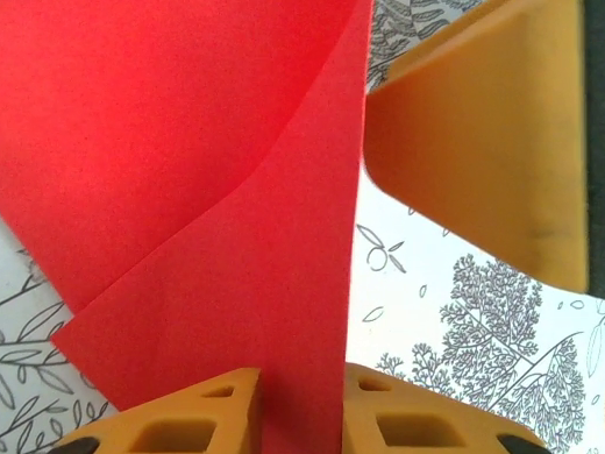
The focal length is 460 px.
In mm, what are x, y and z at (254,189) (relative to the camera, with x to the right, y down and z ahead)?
(-10, -8, 94)

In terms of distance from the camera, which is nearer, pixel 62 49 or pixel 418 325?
pixel 62 49

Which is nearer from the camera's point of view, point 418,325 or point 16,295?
point 16,295

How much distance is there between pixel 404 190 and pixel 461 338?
0.282ft

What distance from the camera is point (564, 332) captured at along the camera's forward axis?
0.561 ft

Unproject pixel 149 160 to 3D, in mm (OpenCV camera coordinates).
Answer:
(-32, -14, 94)

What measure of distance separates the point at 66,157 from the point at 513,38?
78 millimetres

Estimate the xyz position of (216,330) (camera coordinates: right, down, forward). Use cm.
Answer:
(-1.8, 2.1, 9.5)

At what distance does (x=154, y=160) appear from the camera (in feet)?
0.309

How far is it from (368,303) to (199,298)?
49 mm

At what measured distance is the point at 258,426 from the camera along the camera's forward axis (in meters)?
0.086

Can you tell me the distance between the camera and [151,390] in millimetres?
92

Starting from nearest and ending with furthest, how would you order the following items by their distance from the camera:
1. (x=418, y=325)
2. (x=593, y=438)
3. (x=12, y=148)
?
(x=12, y=148)
(x=418, y=325)
(x=593, y=438)

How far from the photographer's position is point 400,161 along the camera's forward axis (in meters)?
0.072

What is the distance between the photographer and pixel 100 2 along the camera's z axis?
0.089 metres

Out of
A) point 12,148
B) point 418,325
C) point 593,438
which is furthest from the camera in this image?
point 593,438

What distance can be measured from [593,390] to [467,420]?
0.472ft

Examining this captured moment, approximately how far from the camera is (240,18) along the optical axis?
4.16 inches

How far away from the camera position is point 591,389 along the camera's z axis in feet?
0.583

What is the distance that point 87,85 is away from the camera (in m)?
0.088

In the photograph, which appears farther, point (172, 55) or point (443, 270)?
point (443, 270)

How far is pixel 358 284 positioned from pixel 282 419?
1.76 inches

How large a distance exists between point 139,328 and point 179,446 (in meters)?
0.026
